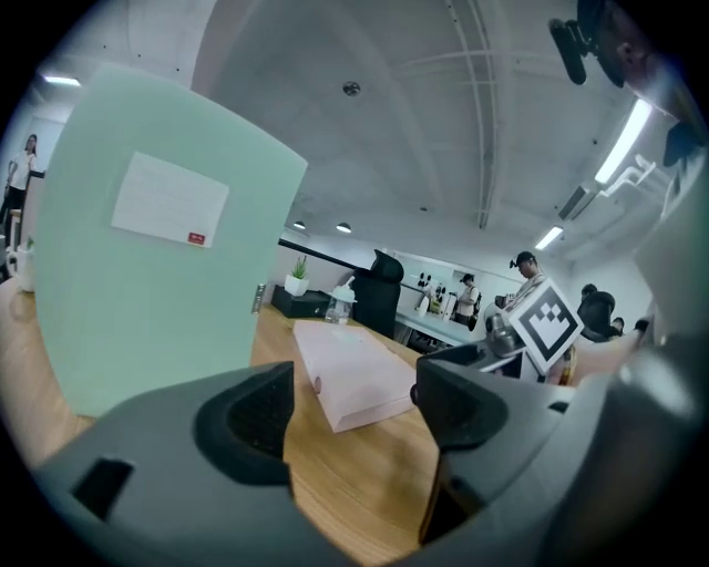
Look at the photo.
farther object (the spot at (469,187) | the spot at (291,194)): spot at (469,187)
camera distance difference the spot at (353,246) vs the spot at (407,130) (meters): 4.23
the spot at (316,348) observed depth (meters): 0.34
